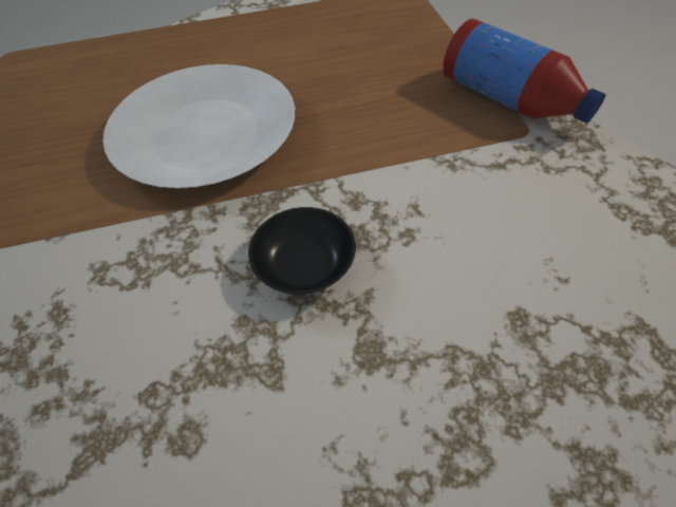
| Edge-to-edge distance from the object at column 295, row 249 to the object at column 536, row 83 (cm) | 22.8 |
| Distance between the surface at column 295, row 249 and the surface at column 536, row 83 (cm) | 28.3 |
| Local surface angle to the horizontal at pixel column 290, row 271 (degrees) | 0 |
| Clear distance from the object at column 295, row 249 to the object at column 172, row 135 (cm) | 6.2 |
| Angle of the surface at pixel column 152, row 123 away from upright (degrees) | 69 |
